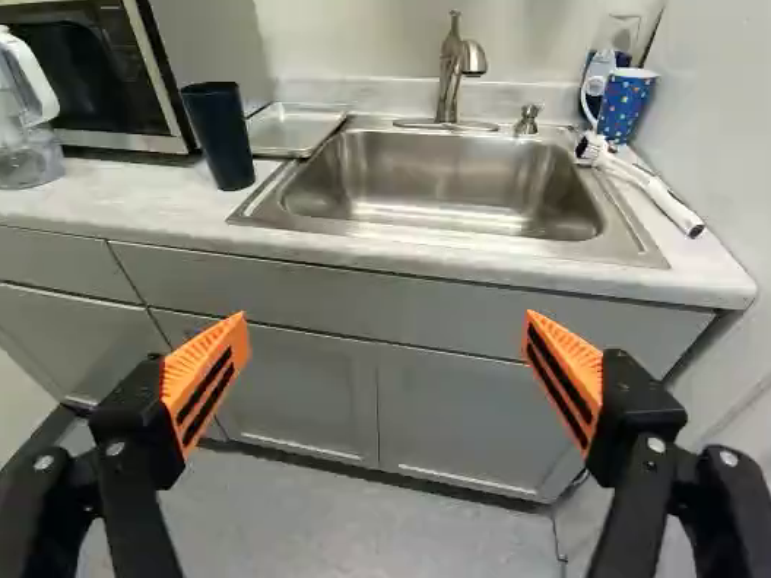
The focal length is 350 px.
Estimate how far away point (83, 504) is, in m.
0.10
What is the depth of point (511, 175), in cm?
78.5
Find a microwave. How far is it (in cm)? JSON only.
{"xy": [92, 62], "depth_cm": 57.9}
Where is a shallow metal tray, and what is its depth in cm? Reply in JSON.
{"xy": [294, 130], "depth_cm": 79.3}
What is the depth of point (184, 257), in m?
0.55
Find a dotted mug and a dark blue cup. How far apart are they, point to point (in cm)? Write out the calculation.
Dotted mug: pixel (624, 101), depth ≈ 66.4 cm
Dark blue cup: pixel (219, 136), depth ≈ 53.5 cm
Difference in the image plane ≈ 72.7 cm
Depth difference = 66.4 - 53.5 = 12.9 cm
Straight-line distance = √(difference in the image plane² + depth difference²) = √(72.7² + 12.9²) = 73.8 cm
